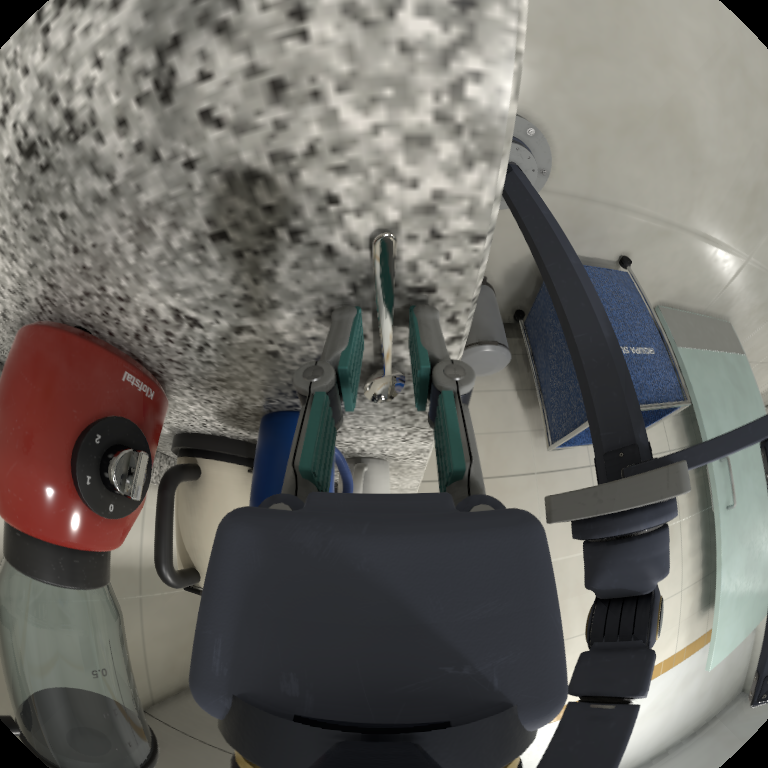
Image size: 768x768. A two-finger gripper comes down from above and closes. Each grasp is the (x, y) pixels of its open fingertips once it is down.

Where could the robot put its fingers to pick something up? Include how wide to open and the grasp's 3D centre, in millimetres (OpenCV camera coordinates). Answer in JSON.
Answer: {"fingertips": [[364, 348], [412, 345]], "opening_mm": 27, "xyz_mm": [2, -20, 170]}

